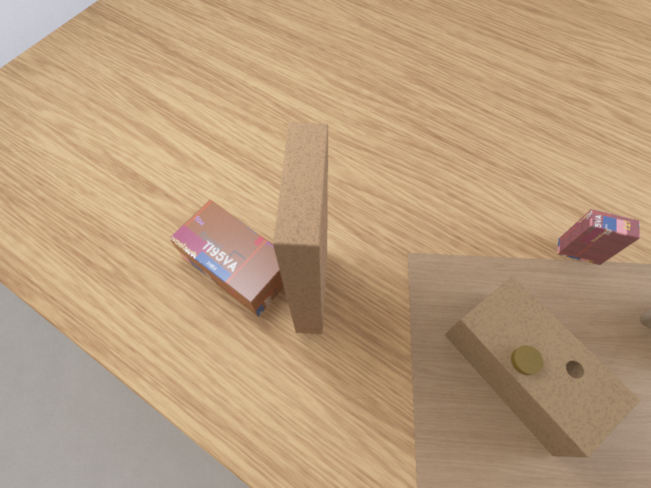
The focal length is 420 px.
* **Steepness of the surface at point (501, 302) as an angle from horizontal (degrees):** 0°
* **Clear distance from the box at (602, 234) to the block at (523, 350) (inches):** 4 inches
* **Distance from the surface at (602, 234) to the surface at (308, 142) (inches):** 13 inches
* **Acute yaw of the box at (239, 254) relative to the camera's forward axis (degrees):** 52°
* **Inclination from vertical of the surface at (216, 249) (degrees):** 90°
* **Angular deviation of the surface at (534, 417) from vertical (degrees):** 0°
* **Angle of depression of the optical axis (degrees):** 64°
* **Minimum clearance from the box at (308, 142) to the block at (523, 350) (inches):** 5 inches
